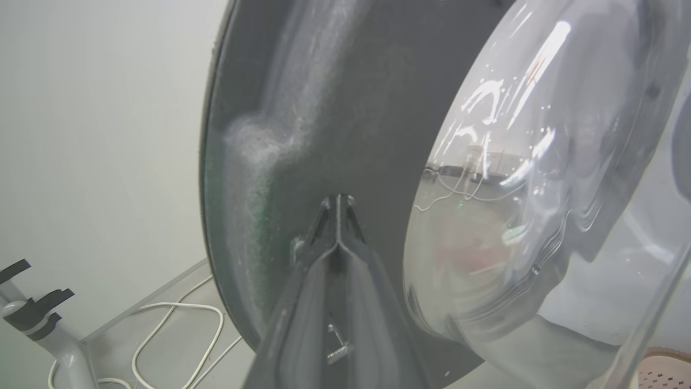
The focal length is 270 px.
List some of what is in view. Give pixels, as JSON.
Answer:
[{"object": "door", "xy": [334, 108]}, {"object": "white cable", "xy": [217, 334]}, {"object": "pale stand", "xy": [38, 319]}]

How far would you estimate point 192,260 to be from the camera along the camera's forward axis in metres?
0.882
